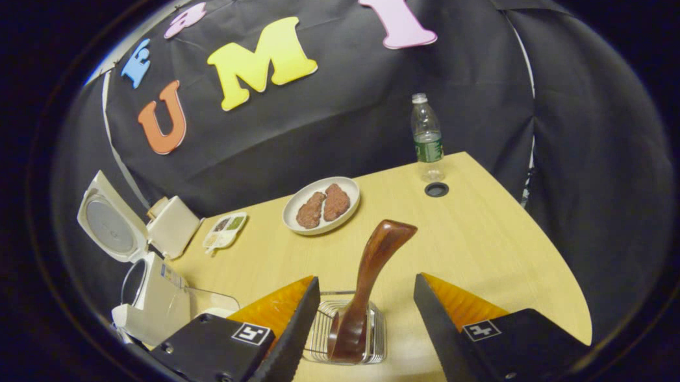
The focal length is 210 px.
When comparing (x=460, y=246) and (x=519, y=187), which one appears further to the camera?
(x=519, y=187)

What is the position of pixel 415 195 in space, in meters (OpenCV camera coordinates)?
(0.164, 0.011, 0.429)

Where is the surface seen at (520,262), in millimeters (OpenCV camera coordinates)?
(262, 119, 201)

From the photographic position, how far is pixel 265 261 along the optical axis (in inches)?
16.39

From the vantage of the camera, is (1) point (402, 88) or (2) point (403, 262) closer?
(2) point (403, 262)

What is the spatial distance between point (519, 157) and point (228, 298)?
107.1 centimetres

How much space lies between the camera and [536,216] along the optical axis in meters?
0.627

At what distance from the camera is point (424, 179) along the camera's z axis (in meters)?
0.456

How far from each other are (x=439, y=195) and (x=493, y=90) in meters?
0.495

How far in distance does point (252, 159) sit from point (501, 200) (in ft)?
2.416

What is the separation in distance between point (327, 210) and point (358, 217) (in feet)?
0.258

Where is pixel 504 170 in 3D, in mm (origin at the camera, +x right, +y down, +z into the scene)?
(644, -103, 631)

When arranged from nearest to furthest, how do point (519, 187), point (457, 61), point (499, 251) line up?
point (499, 251), point (457, 61), point (519, 187)

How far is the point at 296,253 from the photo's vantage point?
40.7 cm

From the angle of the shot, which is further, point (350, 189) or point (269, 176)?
point (269, 176)

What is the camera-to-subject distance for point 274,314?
8.9cm

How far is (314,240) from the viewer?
1.386 feet

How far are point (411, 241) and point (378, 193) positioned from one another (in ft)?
0.601

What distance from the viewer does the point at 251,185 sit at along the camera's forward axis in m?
0.733

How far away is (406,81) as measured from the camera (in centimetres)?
51.8

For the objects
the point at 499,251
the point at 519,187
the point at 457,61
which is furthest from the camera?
the point at 519,187

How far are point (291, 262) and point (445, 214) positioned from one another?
0.318 m

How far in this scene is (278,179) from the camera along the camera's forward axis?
717mm
